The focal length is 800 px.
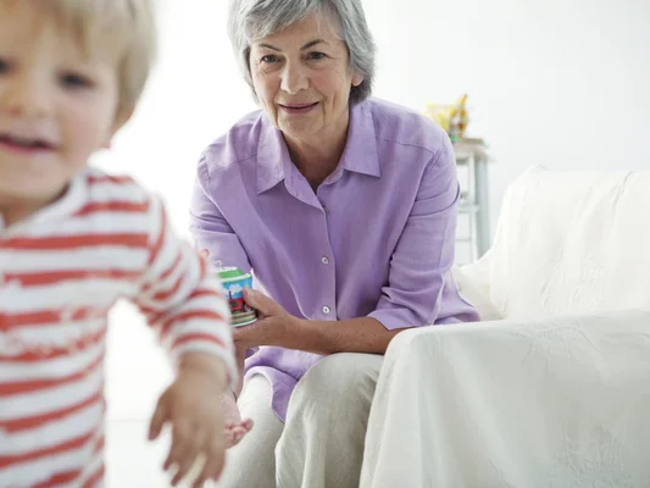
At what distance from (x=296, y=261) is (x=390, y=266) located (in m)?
0.18

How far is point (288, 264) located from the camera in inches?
58.8

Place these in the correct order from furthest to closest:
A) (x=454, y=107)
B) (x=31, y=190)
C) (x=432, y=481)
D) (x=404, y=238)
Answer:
1. (x=454, y=107)
2. (x=404, y=238)
3. (x=432, y=481)
4. (x=31, y=190)

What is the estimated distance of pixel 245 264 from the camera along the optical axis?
1.49 metres

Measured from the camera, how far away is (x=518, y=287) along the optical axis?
1836 millimetres

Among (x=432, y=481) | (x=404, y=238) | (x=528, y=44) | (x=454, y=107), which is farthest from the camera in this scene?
(x=528, y=44)

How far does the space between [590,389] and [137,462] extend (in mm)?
2138

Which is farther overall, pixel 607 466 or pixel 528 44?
pixel 528 44

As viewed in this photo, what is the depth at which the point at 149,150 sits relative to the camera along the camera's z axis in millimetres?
3811

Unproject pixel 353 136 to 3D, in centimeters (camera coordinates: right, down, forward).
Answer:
(5, -20, 151)

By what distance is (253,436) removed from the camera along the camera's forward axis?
1423mm

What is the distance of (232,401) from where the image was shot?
4.37 ft

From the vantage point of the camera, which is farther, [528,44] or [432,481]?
[528,44]

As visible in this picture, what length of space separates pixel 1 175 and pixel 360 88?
43.8 inches

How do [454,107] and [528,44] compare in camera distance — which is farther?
[528,44]

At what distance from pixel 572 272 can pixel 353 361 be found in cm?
66

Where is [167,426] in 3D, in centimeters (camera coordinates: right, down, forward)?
(-12, 13, 59)

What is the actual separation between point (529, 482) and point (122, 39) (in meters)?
0.90

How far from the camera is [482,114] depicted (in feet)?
12.9

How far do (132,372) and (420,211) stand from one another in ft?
8.26

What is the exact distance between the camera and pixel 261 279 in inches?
60.1

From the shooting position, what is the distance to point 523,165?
3898 millimetres

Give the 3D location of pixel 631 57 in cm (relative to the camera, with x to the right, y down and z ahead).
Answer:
(144, -88, 377)
